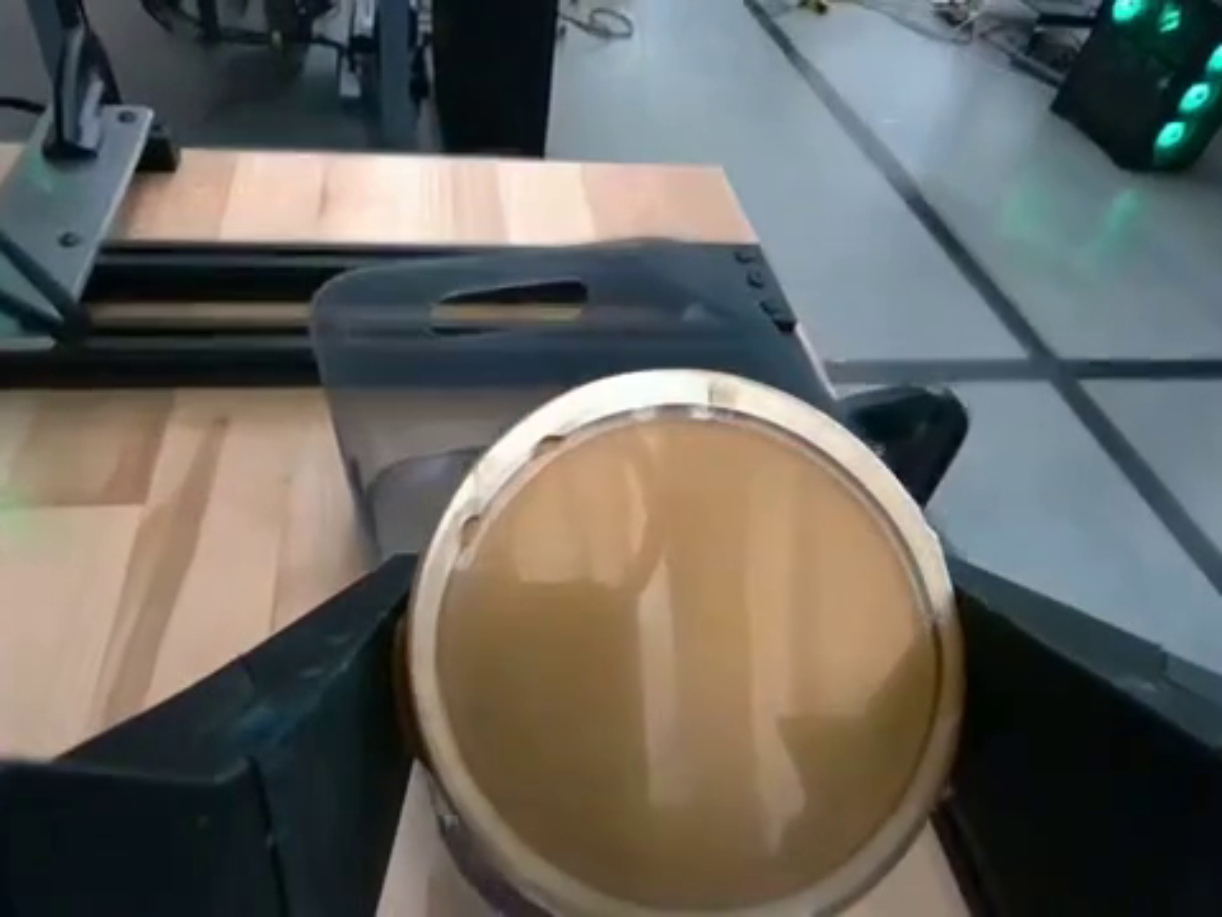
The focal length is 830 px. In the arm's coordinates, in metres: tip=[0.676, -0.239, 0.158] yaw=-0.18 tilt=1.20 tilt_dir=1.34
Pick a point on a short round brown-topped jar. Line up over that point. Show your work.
Short round brown-topped jar: at (675, 668)
Going straight down, the gripper lands at: (663, 601)
Gap right in the picture ~ -0.003 m
Gap up in the picture ~ -0.021 m
Picture right, in the arm's axes = (cos(yaw), sin(yaw)) = (cos(-0.18), sin(-0.18)) = (0.984, -0.179)
Picture up, in the arm's axes = (-sin(yaw), cos(yaw)) = (0.179, 0.984)
Move = gap right * picture right + gap up * picture up = -0.003 * (0.984, -0.179) + (-0.021) * (0.179, 0.984) = (-0.007, -0.020) m
Target = tip + move = (0.676, -0.239) + (-0.007, -0.020) = (0.669, -0.259) m
Distance to move = sqrt((-0.007)**2 + (-0.020)**2) = 0.021 m
Lined up before moving (within 0.02 m)? 0.021 >= 0.02, so no
